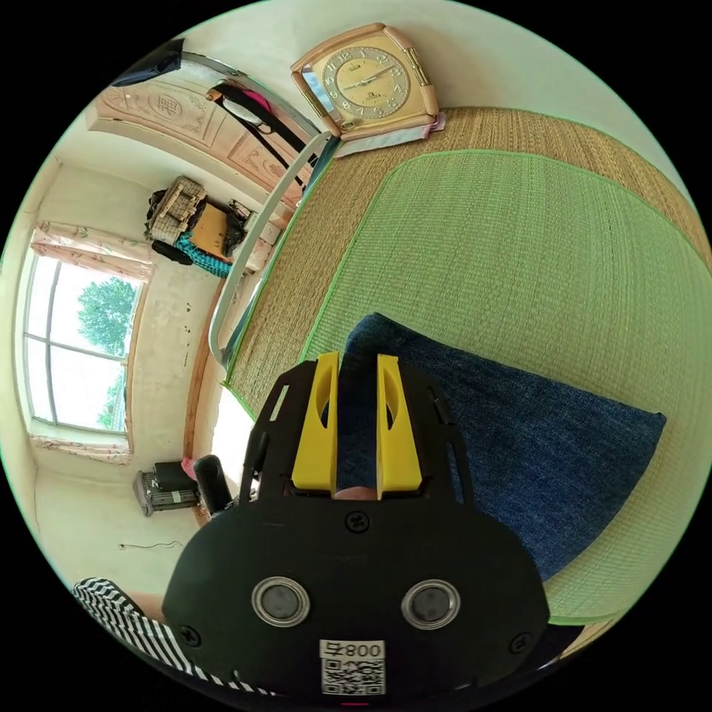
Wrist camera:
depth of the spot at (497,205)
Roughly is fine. 24 cm
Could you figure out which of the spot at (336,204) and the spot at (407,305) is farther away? the spot at (336,204)
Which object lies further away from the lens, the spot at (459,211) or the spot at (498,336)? the spot at (459,211)
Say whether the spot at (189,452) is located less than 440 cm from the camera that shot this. yes
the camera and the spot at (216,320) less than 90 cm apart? yes
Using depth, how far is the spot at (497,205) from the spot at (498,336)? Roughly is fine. 23 cm
